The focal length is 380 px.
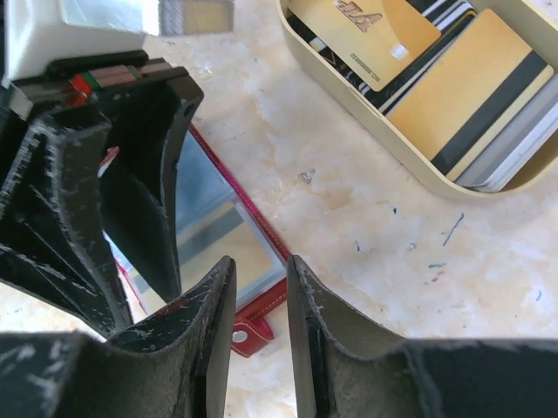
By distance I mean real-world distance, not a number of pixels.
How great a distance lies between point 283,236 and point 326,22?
0.466 ft

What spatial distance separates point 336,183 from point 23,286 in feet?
0.61

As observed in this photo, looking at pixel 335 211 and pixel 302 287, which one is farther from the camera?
pixel 335 211

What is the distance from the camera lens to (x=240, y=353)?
0.24m

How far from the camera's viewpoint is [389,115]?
21.9 cm

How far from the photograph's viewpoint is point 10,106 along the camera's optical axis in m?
0.12

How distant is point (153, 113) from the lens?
172mm

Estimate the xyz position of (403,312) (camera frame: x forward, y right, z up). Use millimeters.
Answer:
(246, 81, -67)

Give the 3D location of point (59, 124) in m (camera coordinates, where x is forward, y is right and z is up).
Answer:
(0.117, -0.069, 0.027)

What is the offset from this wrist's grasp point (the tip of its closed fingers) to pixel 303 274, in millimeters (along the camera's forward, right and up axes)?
(-31, 15, 1)

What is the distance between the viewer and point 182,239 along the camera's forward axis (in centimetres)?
25.2

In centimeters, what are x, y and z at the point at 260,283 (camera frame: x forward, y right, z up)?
(24.1, -1.2, -4.8)

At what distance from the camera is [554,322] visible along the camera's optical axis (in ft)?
0.78

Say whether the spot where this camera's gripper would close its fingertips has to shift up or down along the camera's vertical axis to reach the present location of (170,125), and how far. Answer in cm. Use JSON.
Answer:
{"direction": "up", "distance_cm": 5.9}

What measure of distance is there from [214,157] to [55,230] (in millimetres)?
122

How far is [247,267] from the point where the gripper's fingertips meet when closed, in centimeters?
9.8

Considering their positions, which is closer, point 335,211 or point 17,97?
point 17,97

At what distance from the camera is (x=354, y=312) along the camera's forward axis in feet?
0.30

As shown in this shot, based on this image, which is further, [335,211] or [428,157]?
[335,211]

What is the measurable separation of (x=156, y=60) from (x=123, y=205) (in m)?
0.08

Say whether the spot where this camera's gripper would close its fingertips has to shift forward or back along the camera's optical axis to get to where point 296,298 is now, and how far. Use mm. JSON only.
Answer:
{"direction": "back", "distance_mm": 37}

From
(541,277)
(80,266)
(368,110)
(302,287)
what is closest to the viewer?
(302,287)

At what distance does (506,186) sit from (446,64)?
76mm

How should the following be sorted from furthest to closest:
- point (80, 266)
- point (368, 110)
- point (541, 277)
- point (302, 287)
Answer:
point (541, 277) → point (368, 110) → point (80, 266) → point (302, 287)

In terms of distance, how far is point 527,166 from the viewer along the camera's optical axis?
0.21 m

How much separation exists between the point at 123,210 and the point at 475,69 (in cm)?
21.2

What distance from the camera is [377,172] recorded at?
252 mm
